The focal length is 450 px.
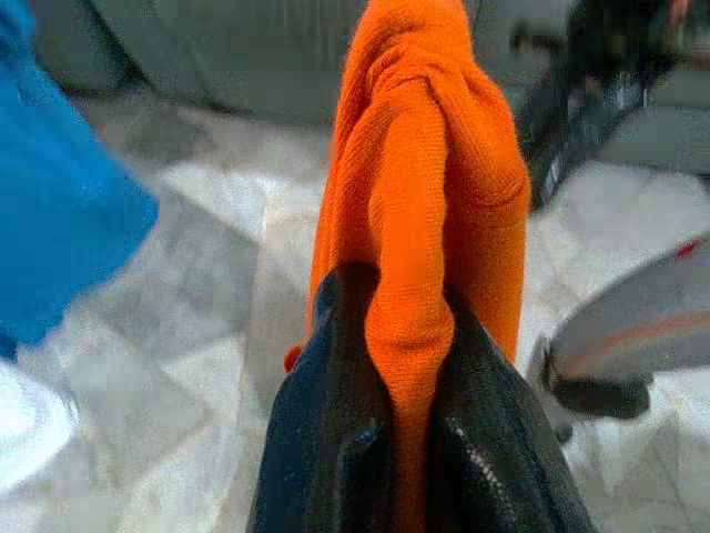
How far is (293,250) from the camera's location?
89.8 cm

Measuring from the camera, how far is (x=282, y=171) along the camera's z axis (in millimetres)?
988

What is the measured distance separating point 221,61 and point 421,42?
0.93 metres

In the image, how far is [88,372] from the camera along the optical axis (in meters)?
0.79

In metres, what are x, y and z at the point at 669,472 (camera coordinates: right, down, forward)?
(0.483, 0.318, 0.690)

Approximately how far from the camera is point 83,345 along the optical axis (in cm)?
81.4

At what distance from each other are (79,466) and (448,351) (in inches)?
33.74

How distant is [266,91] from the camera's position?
933 mm

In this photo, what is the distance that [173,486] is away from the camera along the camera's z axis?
2.280ft

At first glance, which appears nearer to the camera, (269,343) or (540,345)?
(540,345)

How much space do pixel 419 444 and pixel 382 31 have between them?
6.6cm

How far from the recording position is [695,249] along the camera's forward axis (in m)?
0.29

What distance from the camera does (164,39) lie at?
87.6 cm

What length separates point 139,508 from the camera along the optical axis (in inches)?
26.92

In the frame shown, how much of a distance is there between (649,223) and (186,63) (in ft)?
3.30

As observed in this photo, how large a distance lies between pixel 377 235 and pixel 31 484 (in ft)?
2.93

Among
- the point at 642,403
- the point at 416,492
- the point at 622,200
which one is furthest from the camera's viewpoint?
the point at 622,200

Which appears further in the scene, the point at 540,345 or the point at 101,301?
the point at 101,301

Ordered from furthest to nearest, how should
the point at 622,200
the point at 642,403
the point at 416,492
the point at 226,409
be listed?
the point at 622,200, the point at 226,409, the point at 642,403, the point at 416,492

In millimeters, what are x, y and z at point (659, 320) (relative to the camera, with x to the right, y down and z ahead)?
(209, 36, 308)

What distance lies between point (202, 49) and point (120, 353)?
59.1cm

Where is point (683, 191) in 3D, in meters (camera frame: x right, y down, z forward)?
(0.682, -0.160, 0.930)

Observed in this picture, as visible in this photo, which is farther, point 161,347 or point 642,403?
point 161,347
